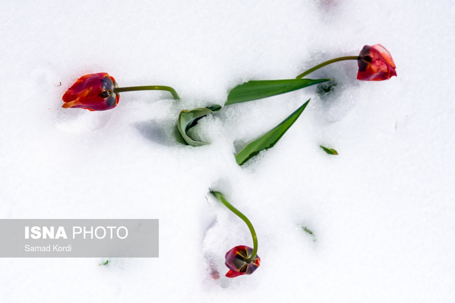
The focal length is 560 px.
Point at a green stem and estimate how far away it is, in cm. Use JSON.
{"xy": [243, 218], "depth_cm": 59.1}
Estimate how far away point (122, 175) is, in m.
0.65
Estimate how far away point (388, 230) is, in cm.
68.3
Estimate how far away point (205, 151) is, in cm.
64.5
